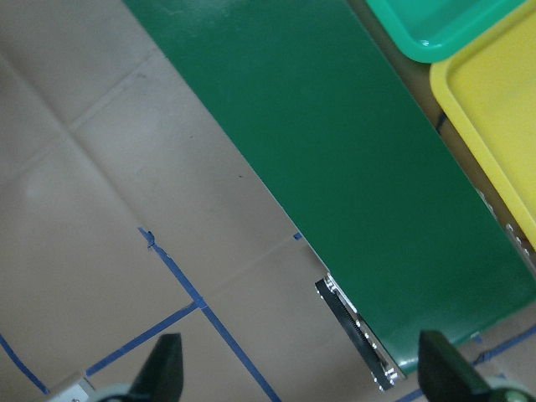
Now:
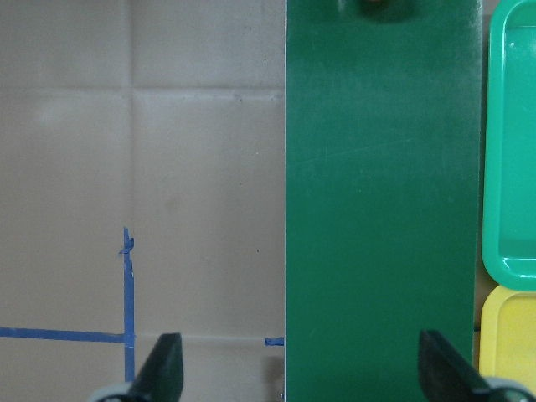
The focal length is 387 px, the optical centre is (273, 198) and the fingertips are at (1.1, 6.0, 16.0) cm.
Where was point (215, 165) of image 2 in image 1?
[164, 137]
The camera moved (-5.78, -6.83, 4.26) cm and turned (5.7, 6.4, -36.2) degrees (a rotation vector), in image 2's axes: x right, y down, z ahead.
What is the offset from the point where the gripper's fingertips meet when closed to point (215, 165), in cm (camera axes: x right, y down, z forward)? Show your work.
In image 1: (164, 137)
Lens distortion: small
Corrected for the turn = (164, 137) rotated by (-5.7, -6.4, 36.2) degrees = (168, 106)
Parallax in y = 106 - 165 = -59 px
Pixels from centre = 106 - 198 = -92 px
Depth = (focal length · move down - pixels from centre · move ahead) / parallax = (387 · (-6.83) - (-92) · 4.26) / (-59) = (-2643.21 - (-391.92)) / (-59) = -2251.29 / (-59) = 38.2 cm
Right of the camera = (x - centre x) · depth / focal length = (215 - 273) · 38.2 / 387 = -5.7 cm
Down from the camera = (y - centre y) · depth / focal length = (165 - 198) · 38.2 / 387 = -3.3 cm
From the fingertips = (right, down, depth) - fingertips = (-5.7, -3.3, 38.2) - (1.1, 6.0, 16.0) = (-6.8, -9.3, 22.2) cm
Between the fingers? no
